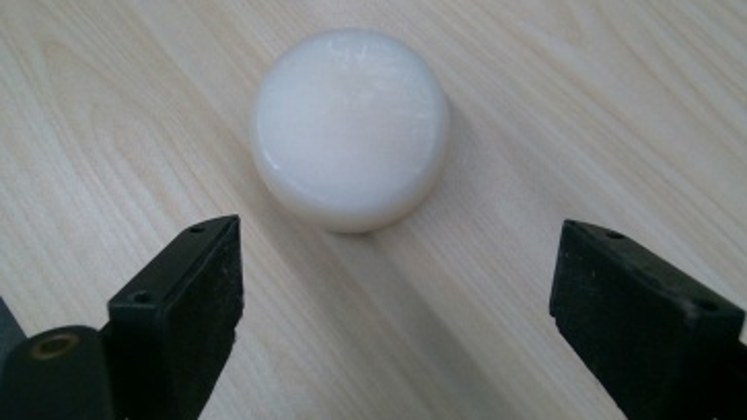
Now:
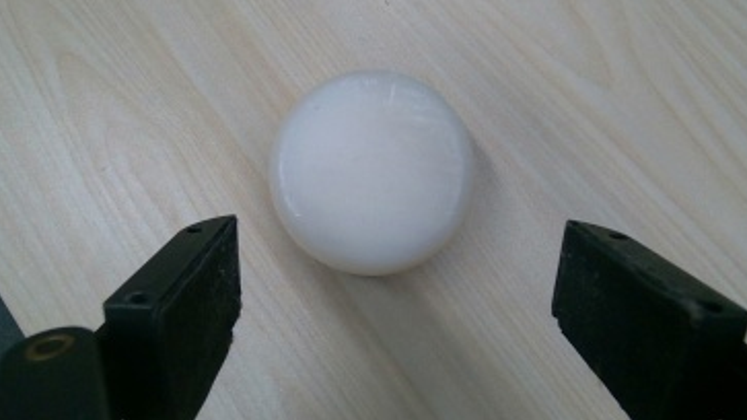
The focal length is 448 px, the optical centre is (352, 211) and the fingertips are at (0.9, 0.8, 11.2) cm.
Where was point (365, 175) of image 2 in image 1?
[341, 126]
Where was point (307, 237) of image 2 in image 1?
[286, 189]
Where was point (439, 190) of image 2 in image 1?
[414, 136]
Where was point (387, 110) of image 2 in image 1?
[360, 63]
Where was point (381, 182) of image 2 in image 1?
[357, 132]
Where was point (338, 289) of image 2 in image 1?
[324, 252]
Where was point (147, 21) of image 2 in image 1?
[129, 9]
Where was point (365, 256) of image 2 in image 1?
[345, 207]
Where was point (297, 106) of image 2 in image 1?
[272, 65]
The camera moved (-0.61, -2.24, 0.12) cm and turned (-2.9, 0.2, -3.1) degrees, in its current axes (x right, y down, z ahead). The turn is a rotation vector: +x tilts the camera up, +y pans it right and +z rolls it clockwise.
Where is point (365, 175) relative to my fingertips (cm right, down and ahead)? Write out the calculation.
Same point in image 1: (341, 126)
Lens distortion: small
Corrected for the turn = (341, 126) rotated by (2.9, -0.2, 3.1) degrees = (345, 102)
Disparity in y = 102 - 175 = -73 px
Pixels from centre = 102 - 211 = -109 px
Depth = (focal length * move down - pixels from centre * move ahead) / disparity = (448 * (-2.24) - (-109) * 0.12) / (-73) = (-1003.52 - (-13.08)) / (-73) = -990.44 / (-73) = 13.6 cm
Right of the camera = (x - centre x) * depth / focal length = (365 - 352) * 13.6 / 448 = 0.4 cm
Down from the camera = (y - centre y) * depth / focal length = (175 - 211) * 13.6 / 448 = -1.1 cm
From the fingertips = (right, down, depth) - fingertips = (0.4, -1.1, 13.6) - (0.9, 0.8, 11.2) = (-0.5, -1.9, 2.4) cm
Between the fingers? no
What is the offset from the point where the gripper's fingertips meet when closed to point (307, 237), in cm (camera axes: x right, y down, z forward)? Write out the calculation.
Same point in image 1: (286, 189)
Lens distortion: small
Corrected for the turn = (286, 189) rotated by (2.9, -0.2, 3.1) degrees = (286, 163)
Disparity in y = 163 - 237 = -74 px
Pixels from centre = 163 - 211 = -48 px
Depth = (focal length * move down - pixels from centre * move ahead) / disparity = (448 * (-2.24) - (-48) * 0.12) / (-74) = (-1003.52 - (-5.76)) / (-74) = -997.76 / (-74) = 13.5 cm
Right of the camera = (x - centre x) * depth / focal length = (307 - 352) * 13.5 / 448 = -1.4 cm
Down from the camera = (y - centre y) * depth / focal length = (237 - 211) * 13.5 / 448 = 0.8 cm
From the fingertips = (right, down, depth) - fingertips = (-1.4, 0.8, 13.5) - (0.9, 0.8, 11.2) = (-2.3, 0.0, 2.3) cm
Between the fingers? no
